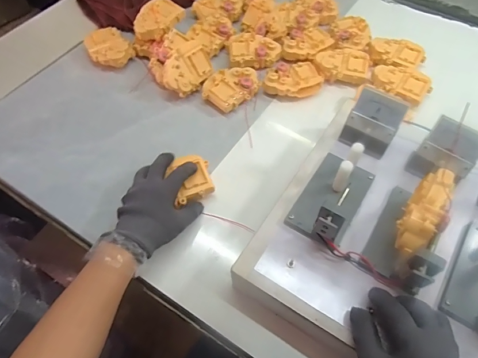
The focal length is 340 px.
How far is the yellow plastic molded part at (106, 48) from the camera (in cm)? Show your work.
Edge pixels: (85, 48), (133, 48)
Physical span ≈ 9.1 cm
Span in the image = 133 - 85 = 48 px
Depth = focal length * physical span / span in the image = 340 * 9.1 / 48 = 64.5 cm
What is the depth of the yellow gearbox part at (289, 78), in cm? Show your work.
Edge pixels: (263, 81), (324, 81)
Physical span ≈ 10.9 cm
Span in the image = 324 - 263 = 61 px
Depth = focal length * physical span / span in the image = 340 * 10.9 / 61 = 60.8 cm
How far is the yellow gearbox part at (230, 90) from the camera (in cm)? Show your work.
Edge pixels: (201, 90), (258, 90)
Physical span ≈ 10.0 cm
Span in the image = 258 - 201 = 57 px
Depth = focal length * physical span / span in the image = 340 * 10.0 / 57 = 59.6 cm
